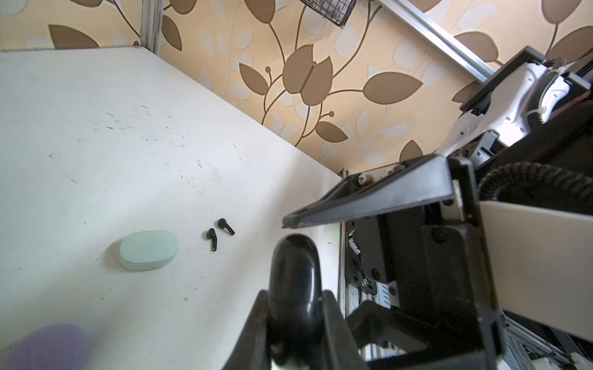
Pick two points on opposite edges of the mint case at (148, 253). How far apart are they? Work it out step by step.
Real span ≈ 4.4 cm
Opposite edges: (147, 231), (150, 269)
Span in the image = sqrt((150 - 147)^2 + (269 - 231)^2) = 38 px
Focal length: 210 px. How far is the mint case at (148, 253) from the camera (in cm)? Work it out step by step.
Distance = focal length * real span / span in the image = 210 * 4.4 / 38 = 24.3 cm
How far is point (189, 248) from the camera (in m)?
0.296
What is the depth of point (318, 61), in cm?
59.0
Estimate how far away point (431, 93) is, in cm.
56.9
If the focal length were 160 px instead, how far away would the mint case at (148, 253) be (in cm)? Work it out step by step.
Distance = focal length * real span / span in the image = 160 * 4.4 / 38 = 18.5 cm
